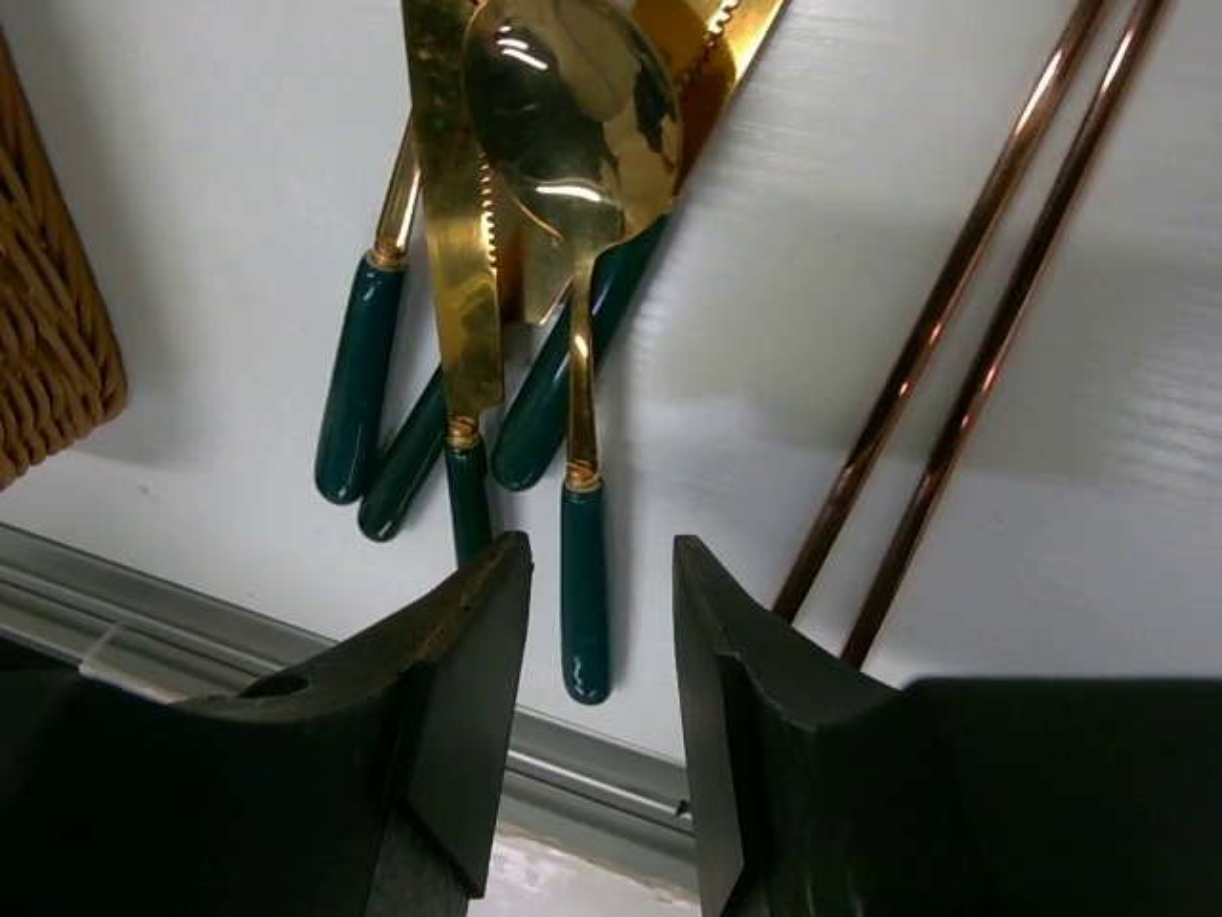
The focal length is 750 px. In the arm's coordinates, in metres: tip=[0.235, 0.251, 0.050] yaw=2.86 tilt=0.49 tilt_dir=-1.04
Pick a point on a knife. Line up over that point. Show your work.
Knife: pixel (455, 176)
Going straight down, the gripper lands at: (660, 458)
Offset right in the picture ~ -0.039 m
Offset up in the picture ~ 0.065 m
Picture right, in the arm's axes = (cos(yaw), sin(yaw)) = (cos(2.86), sin(2.86)) = (-0.961, 0.278)
Picture up, in the arm's axes = (-sin(yaw), cos(yaw)) = (-0.278, -0.961)
Move = offset right * picture right + offset up * picture up = -0.039 * (-0.961, 0.278) + 0.065 * (-0.278, -0.961) = (0.019, -0.073) m
Goal = tip + move = (0.235, 0.251) + (0.019, -0.073) = (0.254, 0.178) m
Length of the move = sqrt(0.019**2 + (-0.073)**2) = 0.075 m
Already lined up (within 0.02 m)? 0.075 >= 0.02, so no
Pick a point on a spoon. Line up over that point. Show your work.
Spoon: pixel (566, 85)
Going straight down, the gripper lands at: (660, 458)
Offset right in the picture ~ -0.005 m
Offset up in the picture ~ 0.083 m
Picture right, in the arm's axes = (cos(yaw), sin(yaw)) = (cos(2.86), sin(2.86)) = (-0.961, 0.278)
Picture up, in the arm's axes = (-sin(yaw), cos(yaw)) = (-0.278, -0.961)
Move = offset right * picture right + offset up * picture up = -0.005 * (-0.961, 0.278) + 0.083 * (-0.278, -0.961) = (-0.018, -0.081) m
Goal = tip + move = (0.235, 0.251) + (-0.018, -0.081) = (0.217, 0.170) m
Length of the move = sqrt((-0.018)**2 + (-0.081)**2) = 0.083 m
Already lined up (within 0.02 m)? 0.083 >= 0.02, so no
